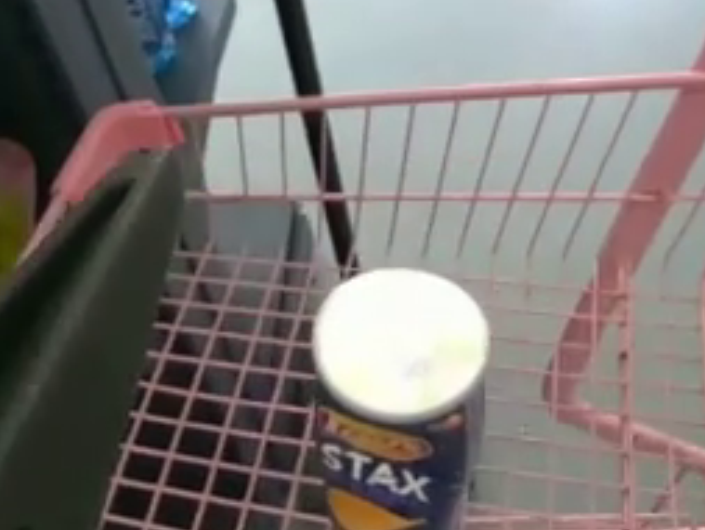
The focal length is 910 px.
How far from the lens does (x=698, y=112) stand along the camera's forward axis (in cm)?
44.7

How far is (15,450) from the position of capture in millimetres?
82

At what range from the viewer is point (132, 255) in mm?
105

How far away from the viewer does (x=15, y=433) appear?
0.269 feet

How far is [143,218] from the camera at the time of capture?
0.360ft

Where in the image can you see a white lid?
(402, 338)

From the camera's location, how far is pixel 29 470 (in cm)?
8.4

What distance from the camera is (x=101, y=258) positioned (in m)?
0.101
